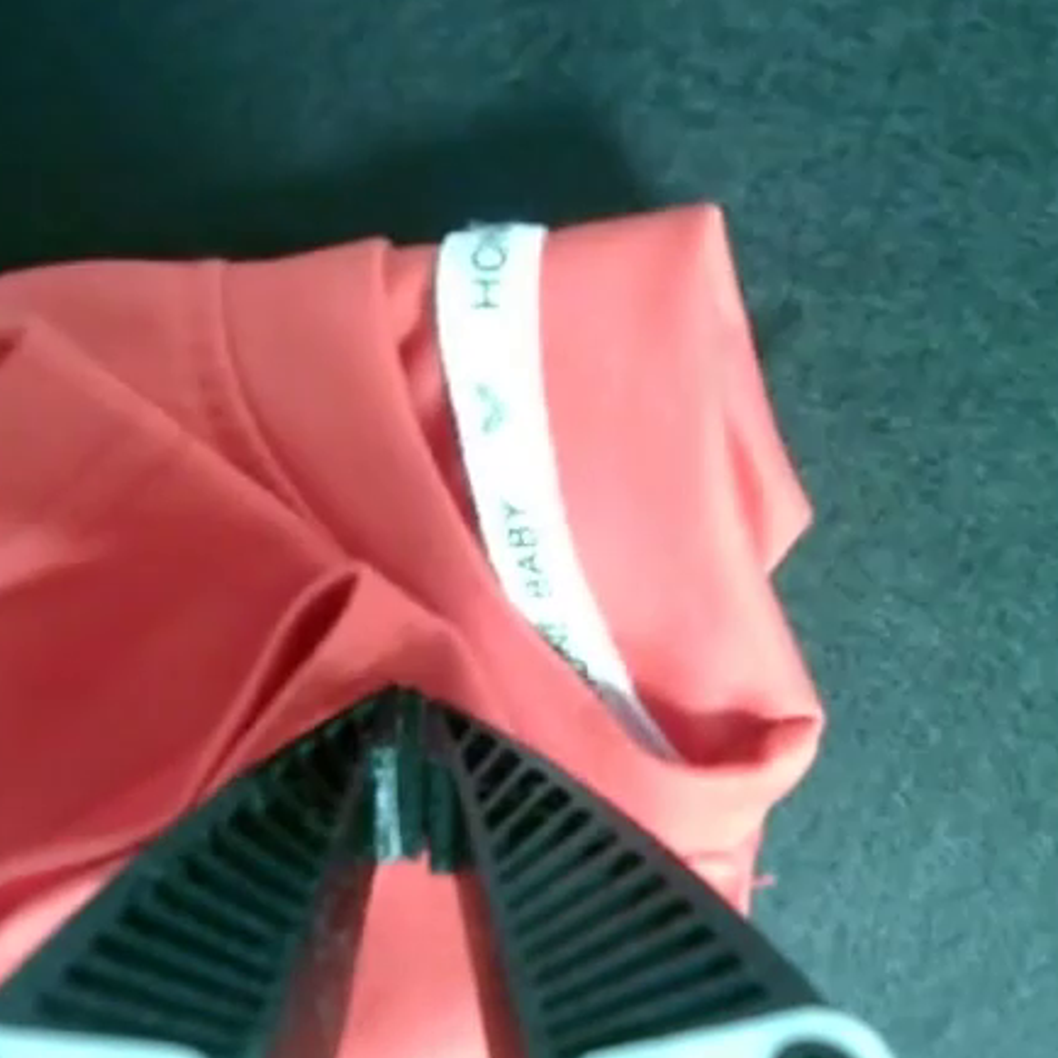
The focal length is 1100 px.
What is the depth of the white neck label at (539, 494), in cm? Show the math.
True span ≈ 5.2 cm
Edges: (474, 225), (585, 680)
Apparent span = √((585 - 474)² + (680 - 225)²) = 468 px
Distance = focal length · true span / apparent span = 1100 · 5.2 / 468 = 12.2 cm
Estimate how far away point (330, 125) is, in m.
0.137
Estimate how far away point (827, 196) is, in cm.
14.4
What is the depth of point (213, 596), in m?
0.123
